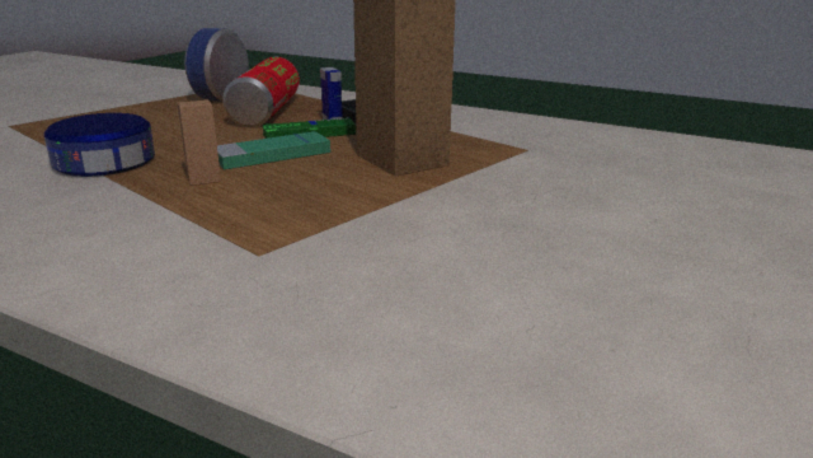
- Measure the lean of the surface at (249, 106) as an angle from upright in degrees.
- 0°
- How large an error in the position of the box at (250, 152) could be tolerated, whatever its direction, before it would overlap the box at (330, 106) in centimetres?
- 6.1 cm
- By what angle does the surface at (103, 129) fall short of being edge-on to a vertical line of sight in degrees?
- 89°
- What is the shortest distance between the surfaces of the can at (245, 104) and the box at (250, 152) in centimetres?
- 7.3 cm
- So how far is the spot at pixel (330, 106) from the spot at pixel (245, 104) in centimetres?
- 8.8 cm
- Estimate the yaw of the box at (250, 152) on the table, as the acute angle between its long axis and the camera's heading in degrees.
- 58°
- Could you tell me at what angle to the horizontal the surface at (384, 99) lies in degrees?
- 90°
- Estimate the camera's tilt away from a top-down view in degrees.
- 66°
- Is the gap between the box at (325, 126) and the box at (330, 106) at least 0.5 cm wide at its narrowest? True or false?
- True
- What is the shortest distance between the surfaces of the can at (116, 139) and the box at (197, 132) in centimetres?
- 5.6 cm
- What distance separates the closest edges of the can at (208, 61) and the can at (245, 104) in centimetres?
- 2.4 cm
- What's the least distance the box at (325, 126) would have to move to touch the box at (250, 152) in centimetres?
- 1.8 cm
